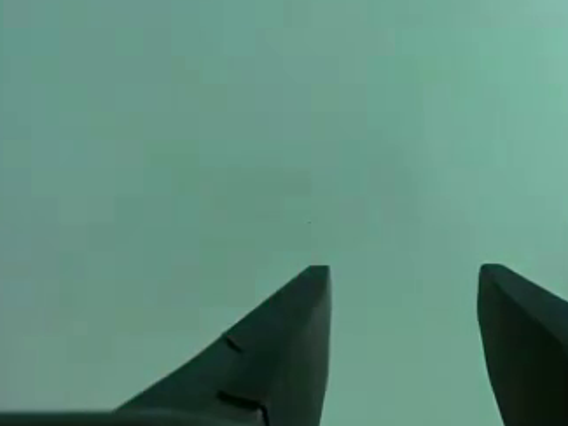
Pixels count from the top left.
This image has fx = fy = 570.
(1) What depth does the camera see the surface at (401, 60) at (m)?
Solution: The surface at (401, 60) sits about 0.201 meters away.
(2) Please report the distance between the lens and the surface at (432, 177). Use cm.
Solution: That's 20.4 centimeters.
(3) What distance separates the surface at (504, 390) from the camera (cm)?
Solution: The depth is 9.1 centimeters.
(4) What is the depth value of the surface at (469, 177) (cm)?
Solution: Roughly 20.6 centimeters.
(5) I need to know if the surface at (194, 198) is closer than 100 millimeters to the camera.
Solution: Nope
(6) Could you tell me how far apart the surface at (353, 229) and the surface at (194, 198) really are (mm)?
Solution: Approximately 56 millimeters.
